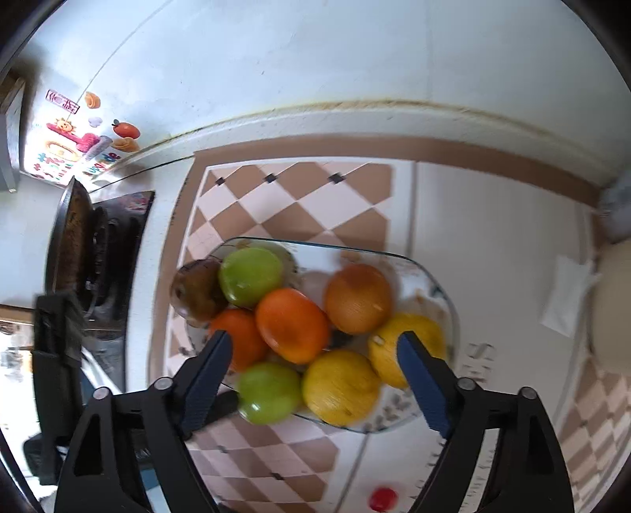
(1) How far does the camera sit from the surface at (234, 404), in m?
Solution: Looks like 0.169 metres.
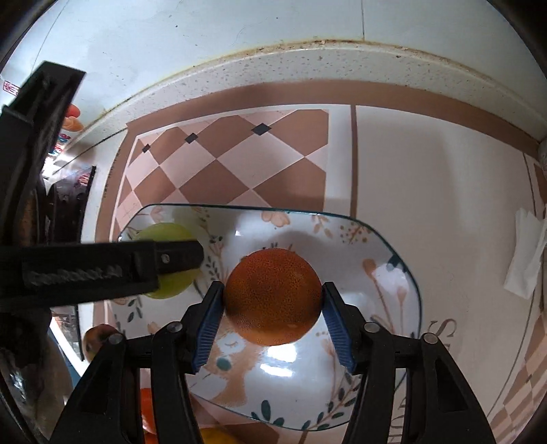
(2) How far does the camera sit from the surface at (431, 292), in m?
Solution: Looks like 0.117 metres.
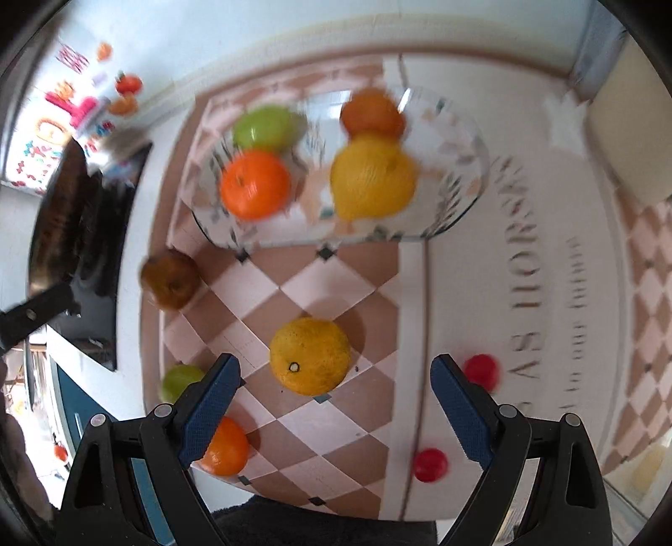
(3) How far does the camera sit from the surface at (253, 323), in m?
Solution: Looks like 0.225 metres.
